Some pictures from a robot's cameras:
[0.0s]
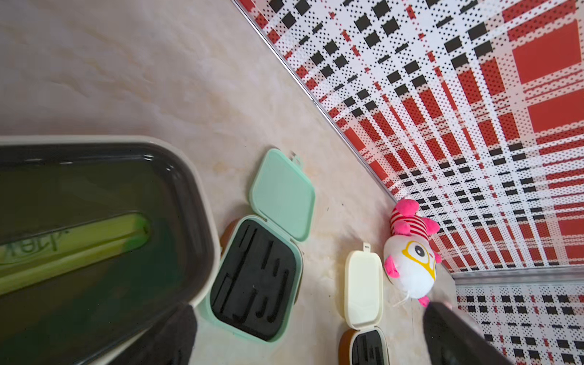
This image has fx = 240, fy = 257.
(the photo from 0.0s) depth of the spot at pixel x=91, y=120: 8 inches
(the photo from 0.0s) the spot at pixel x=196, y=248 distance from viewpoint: 7 inches
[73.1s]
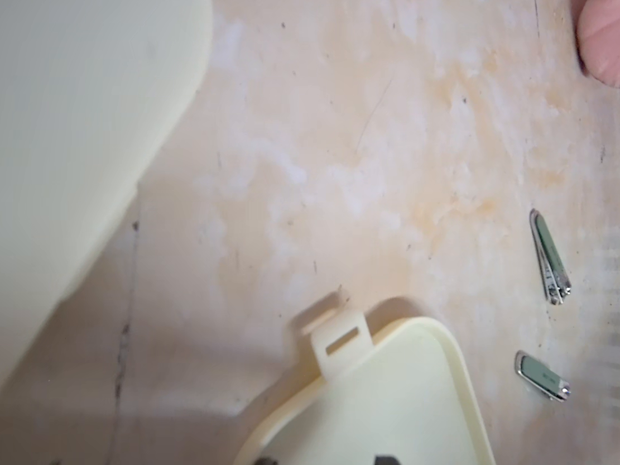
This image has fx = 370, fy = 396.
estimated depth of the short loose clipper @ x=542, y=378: 8 inches
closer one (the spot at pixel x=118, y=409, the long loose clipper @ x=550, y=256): the spot at pixel x=118, y=409
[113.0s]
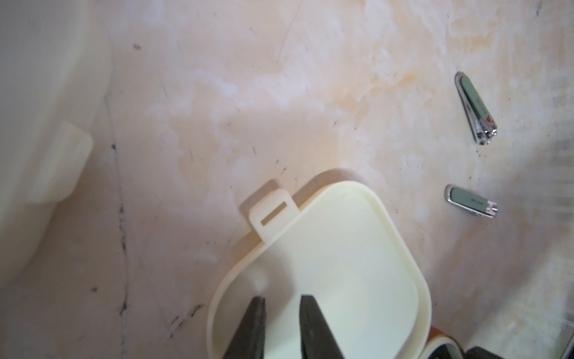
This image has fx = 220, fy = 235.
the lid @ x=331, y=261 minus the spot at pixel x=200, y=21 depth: 1 inch
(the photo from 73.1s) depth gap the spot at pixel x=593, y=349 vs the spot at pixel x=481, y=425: 5 inches
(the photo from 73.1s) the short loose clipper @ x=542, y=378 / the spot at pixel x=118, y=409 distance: 8 inches
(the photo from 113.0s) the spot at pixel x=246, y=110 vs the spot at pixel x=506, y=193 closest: the spot at pixel x=246, y=110
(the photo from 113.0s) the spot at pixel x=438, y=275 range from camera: 6 inches
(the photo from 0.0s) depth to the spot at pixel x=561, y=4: 12 inches
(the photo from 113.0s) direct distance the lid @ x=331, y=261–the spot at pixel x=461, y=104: 6 inches
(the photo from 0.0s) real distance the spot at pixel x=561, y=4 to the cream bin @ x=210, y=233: 20 inches
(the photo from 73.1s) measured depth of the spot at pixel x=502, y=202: 8 inches
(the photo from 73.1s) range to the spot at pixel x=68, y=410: 3 inches
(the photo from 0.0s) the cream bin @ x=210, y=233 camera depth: 7 inches
